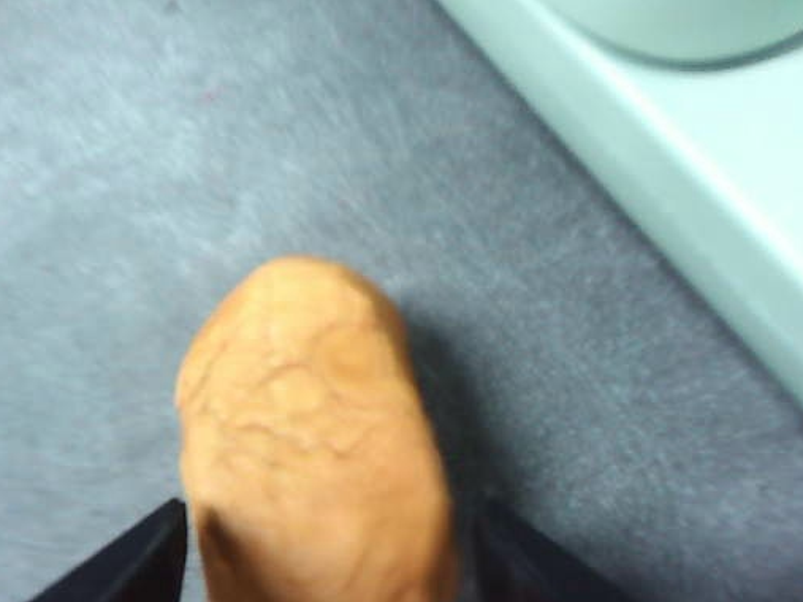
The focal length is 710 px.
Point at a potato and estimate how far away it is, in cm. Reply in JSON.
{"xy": [312, 479], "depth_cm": 10.7}
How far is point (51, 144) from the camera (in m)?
0.23
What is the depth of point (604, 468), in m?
0.16
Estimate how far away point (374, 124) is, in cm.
20.8
